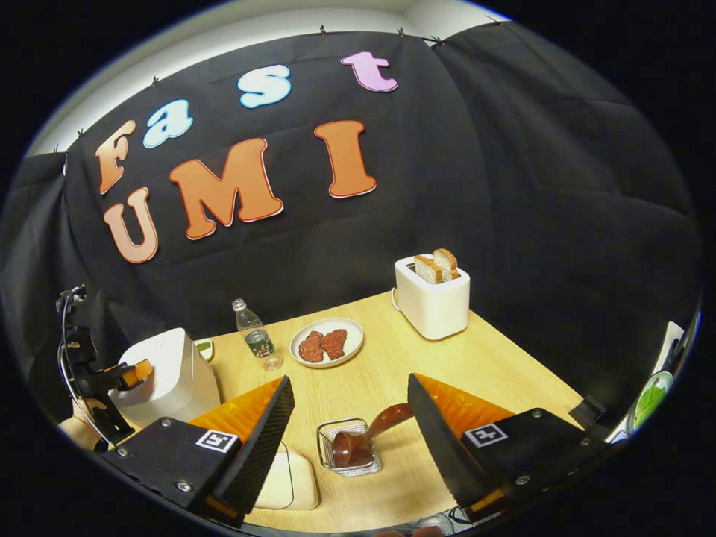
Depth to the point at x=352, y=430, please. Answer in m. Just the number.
0.326
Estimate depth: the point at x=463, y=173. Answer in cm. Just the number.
80.1
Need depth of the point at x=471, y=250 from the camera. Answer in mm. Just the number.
912
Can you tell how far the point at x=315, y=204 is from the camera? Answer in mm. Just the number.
745
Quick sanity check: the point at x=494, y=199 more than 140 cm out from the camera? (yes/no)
No
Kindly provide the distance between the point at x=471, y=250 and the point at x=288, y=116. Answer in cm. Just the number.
89.5
